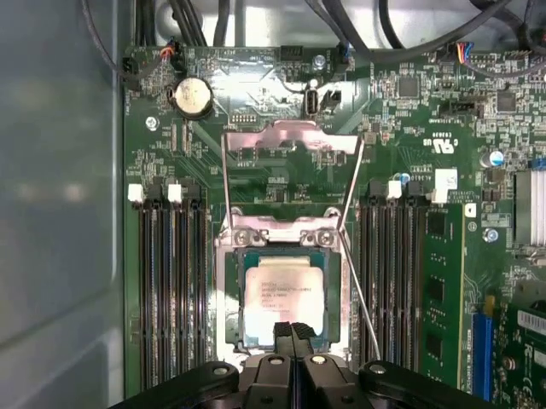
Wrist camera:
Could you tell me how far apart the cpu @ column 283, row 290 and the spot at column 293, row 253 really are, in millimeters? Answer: 21
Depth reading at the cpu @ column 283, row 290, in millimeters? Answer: 186
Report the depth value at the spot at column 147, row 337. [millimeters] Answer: 191
